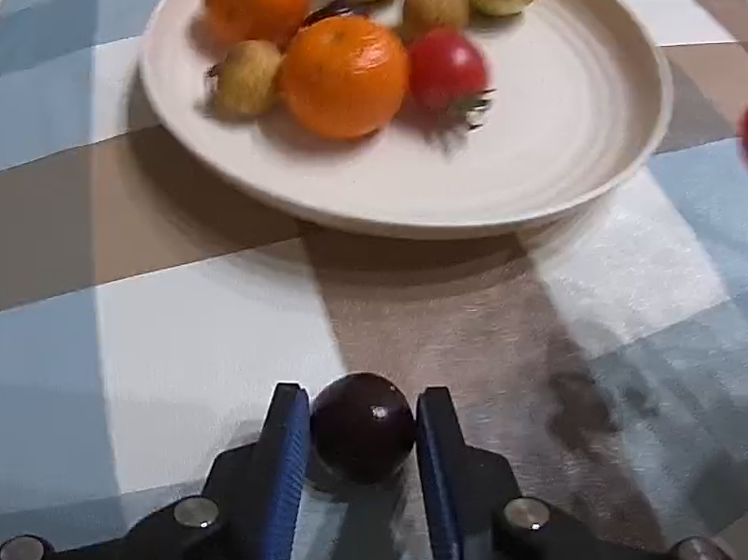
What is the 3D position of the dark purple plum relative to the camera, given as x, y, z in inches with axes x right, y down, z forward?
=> (0.0, 1.6, 4.7)
